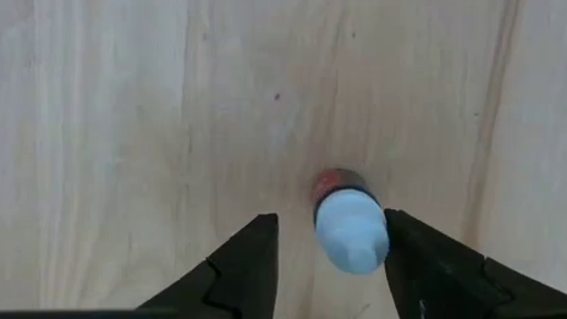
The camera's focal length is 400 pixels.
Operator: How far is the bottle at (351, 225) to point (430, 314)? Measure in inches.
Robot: Straight line: 0.9 inches.
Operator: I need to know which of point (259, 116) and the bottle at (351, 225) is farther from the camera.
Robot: My answer is point (259, 116).
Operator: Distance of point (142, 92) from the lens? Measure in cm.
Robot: Approximately 12.2 centimeters.
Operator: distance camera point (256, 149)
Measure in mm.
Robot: Approximately 126 millimeters.
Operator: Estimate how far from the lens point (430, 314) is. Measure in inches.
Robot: Close to 3.0 inches.
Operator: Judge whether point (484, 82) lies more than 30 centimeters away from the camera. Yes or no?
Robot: No.
